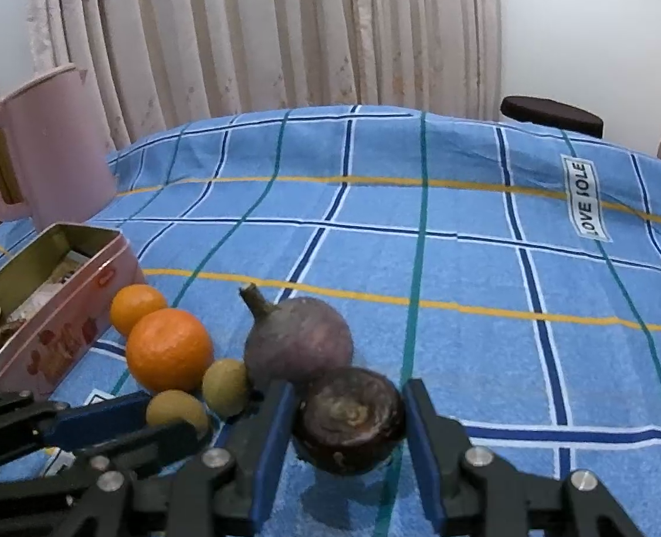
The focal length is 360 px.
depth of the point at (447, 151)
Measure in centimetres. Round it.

around 32cm

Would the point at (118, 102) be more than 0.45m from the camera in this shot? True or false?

true

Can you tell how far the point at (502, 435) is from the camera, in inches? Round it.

around 5in

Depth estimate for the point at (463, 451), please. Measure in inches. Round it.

around 3in

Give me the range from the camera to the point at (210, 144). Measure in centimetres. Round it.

around 41cm

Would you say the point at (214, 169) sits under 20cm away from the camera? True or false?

false

